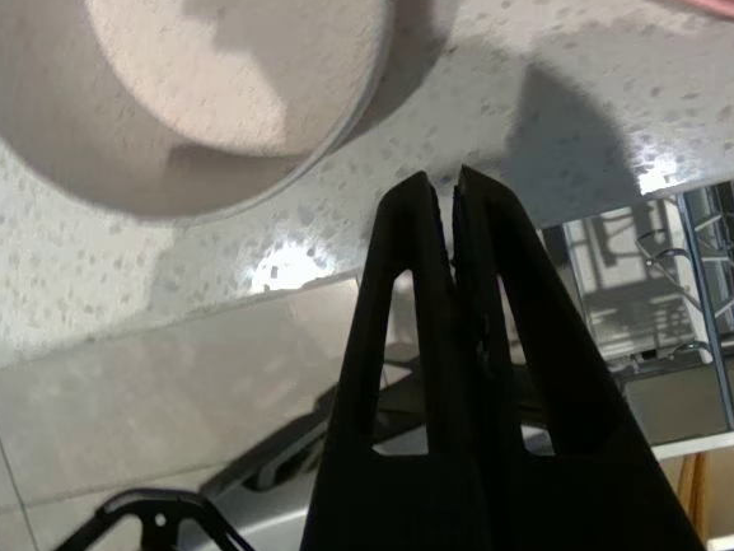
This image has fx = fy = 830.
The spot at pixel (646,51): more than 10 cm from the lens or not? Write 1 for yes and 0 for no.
1
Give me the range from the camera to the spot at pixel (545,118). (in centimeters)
Roughly 25 cm from the viewpoint.
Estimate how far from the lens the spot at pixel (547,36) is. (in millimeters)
241 mm.
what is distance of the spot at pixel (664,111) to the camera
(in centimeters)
Around 24 cm.
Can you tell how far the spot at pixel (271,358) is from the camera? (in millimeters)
It's about 1134 mm away.
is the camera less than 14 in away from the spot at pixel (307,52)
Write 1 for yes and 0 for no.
1
